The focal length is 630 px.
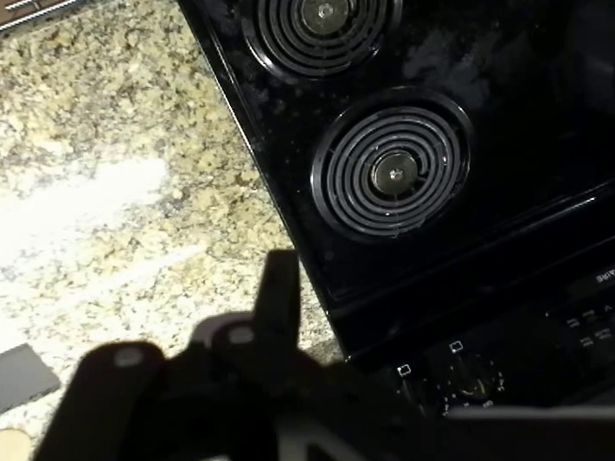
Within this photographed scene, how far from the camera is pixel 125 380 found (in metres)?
0.103

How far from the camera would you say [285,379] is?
9.8 cm

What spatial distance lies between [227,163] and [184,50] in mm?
155

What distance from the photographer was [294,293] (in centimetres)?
13.4

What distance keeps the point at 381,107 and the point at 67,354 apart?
0.565 meters

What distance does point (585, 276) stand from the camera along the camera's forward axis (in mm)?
827

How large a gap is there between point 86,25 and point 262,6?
19.9 cm

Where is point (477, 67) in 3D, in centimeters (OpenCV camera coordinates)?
(21.6, -20.7, 78.7)

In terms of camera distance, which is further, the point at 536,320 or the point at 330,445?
the point at 536,320

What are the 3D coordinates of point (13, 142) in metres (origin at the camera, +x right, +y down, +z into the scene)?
(-0.342, -0.104, 0.768)

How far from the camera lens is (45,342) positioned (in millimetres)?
924

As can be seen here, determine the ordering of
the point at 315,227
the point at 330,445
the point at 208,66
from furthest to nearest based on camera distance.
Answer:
the point at 315,227 → the point at 208,66 → the point at 330,445

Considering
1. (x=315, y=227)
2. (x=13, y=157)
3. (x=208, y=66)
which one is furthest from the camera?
(x=315, y=227)

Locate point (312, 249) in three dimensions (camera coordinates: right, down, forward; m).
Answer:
(0.008, 0.026, 0.874)

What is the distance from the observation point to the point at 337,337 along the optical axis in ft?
2.956

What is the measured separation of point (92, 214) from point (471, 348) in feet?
1.678

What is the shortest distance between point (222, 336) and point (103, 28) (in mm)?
689

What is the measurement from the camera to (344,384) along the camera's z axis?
0.309ft

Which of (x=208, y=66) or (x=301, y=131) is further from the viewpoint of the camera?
(x=301, y=131)

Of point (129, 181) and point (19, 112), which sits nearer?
point (19, 112)

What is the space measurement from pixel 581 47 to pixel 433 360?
1.486 feet

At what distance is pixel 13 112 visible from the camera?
751 millimetres

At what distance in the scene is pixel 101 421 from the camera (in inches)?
3.72
